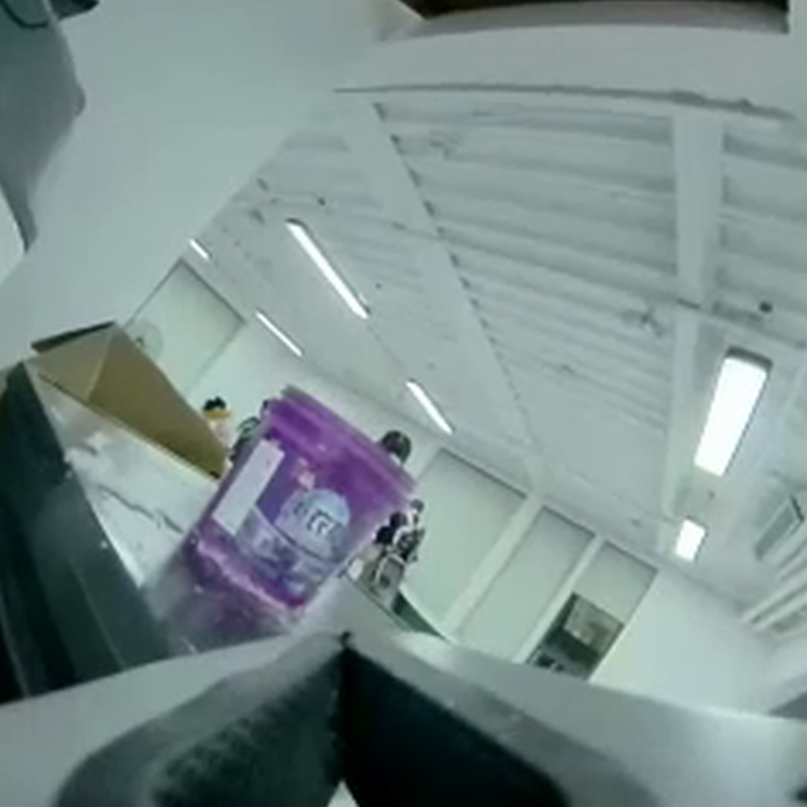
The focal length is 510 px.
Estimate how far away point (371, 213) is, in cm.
342.6
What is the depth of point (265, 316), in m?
5.590
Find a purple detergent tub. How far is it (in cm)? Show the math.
Pixel: (312, 490)
Endpoints: (234, 473), (348, 560)
Apparent span = √((348 − 234)² + (560 − 473)²) = 143 px
True span ≈ 12.6 cm
Depth = focal length × true span / apparent span = 510 × 12.6 / 143 = 44.9 cm
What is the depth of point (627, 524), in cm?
436.0
